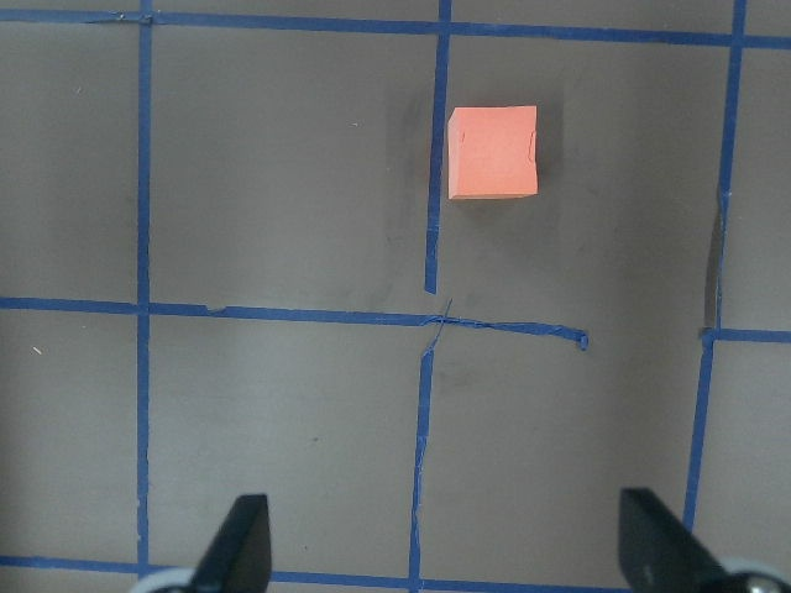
Q: Report the distance the orange block located at x=493, y=155 lies ahead of the fingertips along the gripper's heading. I need it in centimetres.
A: 26.9 cm
Q: how much do we translate the arm in the plane at right angles to the fingers to target the orange block located at x=493, y=155
I need it in centimetres.
A: 5.5 cm right / 13.4 cm up
